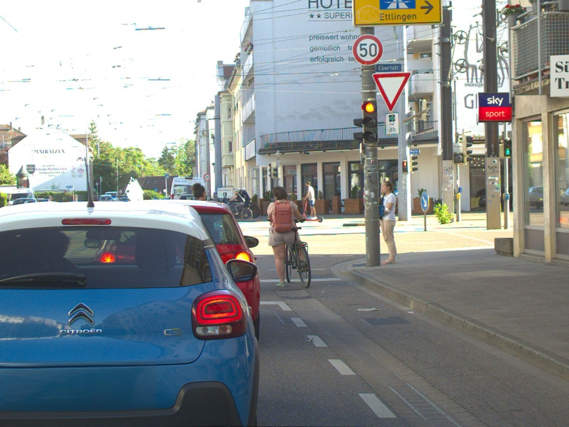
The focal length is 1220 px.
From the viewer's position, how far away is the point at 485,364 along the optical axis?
10.8 m

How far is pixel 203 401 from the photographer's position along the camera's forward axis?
5.57 meters

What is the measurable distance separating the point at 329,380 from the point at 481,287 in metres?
7.38

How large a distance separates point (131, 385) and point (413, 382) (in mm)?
4929

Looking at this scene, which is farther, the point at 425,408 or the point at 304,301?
the point at 304,301

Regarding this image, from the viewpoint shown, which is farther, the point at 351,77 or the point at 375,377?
the point at 351,77

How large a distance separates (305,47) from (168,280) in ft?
226

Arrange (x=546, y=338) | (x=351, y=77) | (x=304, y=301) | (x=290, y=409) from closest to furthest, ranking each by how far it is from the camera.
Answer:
(x=290, y=409), (x=546, y=338), (x=304, y=301), (x=351, y=77)

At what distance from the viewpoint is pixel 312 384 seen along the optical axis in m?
10.0

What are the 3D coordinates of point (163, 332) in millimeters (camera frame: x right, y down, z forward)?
(-559, 544, 5611)

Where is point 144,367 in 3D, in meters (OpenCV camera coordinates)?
(-0.64, 0.70, 5.58)

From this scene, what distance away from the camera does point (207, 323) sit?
5653mm

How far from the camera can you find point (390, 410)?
878 centimetres

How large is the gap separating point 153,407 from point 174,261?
76 centimetres

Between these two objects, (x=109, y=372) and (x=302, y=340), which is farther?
(x=302, y=340)

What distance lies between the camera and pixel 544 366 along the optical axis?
1040 cm

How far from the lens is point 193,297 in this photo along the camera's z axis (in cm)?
578

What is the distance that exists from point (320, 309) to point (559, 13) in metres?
6.25

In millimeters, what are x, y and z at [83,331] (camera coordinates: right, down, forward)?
(-927, 540, 5591)

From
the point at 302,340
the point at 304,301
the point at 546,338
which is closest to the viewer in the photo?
the point at 546,338

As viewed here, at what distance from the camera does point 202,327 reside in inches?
223

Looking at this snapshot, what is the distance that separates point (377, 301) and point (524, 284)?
82.0 inches

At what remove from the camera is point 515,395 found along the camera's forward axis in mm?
9208
